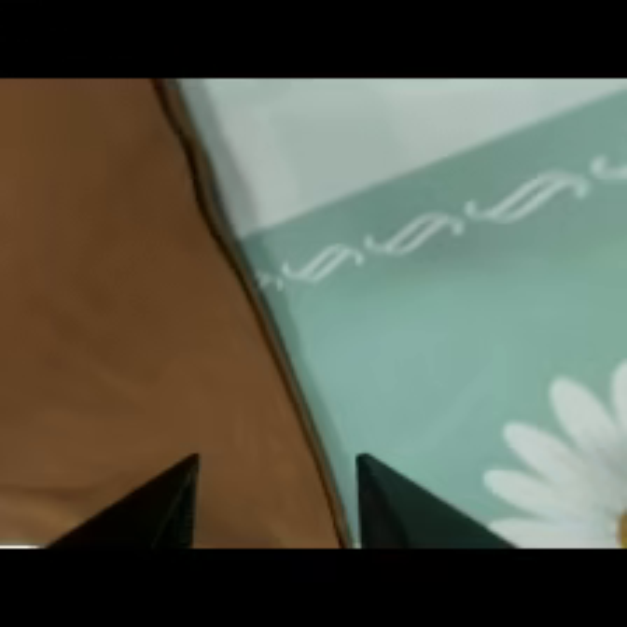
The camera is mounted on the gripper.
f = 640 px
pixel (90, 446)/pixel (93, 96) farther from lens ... Pixel (90, 446).
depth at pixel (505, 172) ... 19 cm.
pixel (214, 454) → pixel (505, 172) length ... 18 cm.
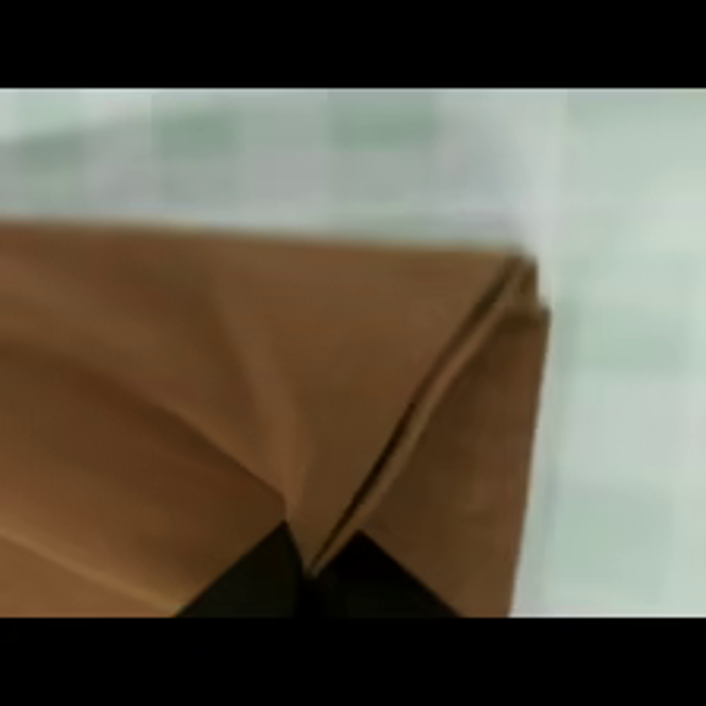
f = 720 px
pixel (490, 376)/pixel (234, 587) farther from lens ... Pixel (490, 376).
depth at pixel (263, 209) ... 27 cm.
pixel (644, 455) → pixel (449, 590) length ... 8 cm.
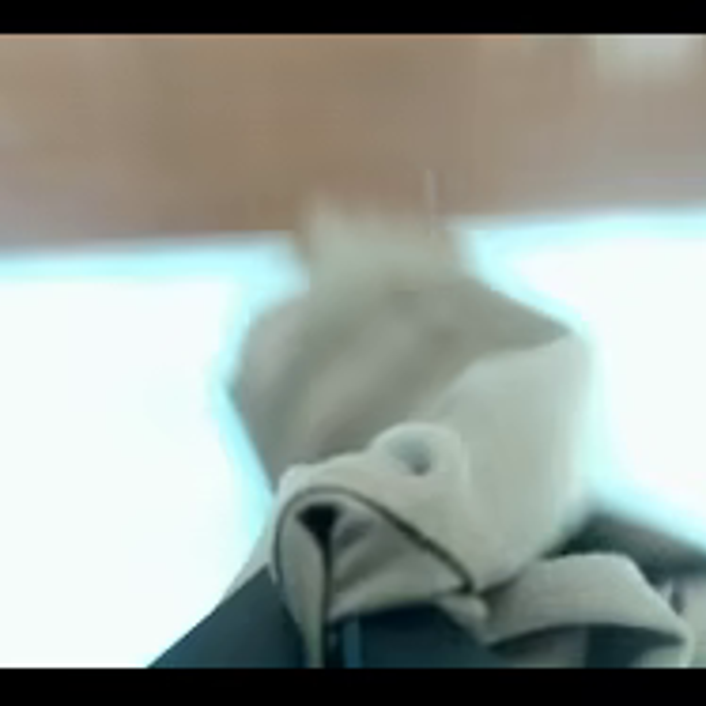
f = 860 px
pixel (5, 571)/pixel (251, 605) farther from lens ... Pixel (5, 571).
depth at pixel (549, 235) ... 53 cm.
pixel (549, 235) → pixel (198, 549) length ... 28 cm.
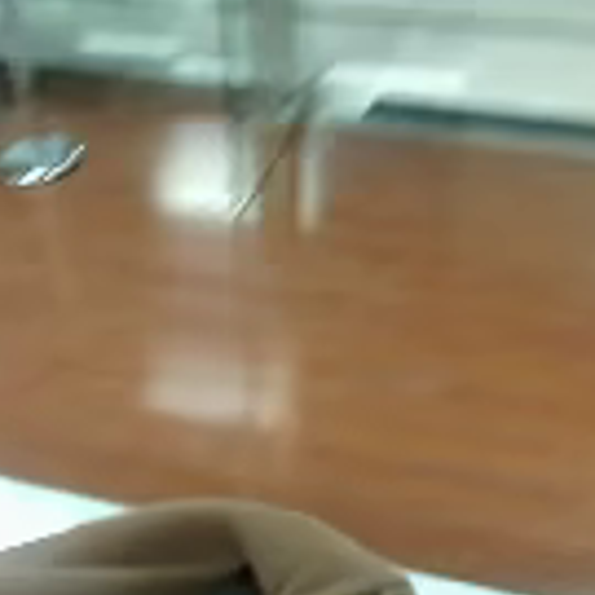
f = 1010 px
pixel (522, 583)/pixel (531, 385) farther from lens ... Pixel (531, 385).
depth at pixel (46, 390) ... 120 cm.
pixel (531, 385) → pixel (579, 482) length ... 17 cm.
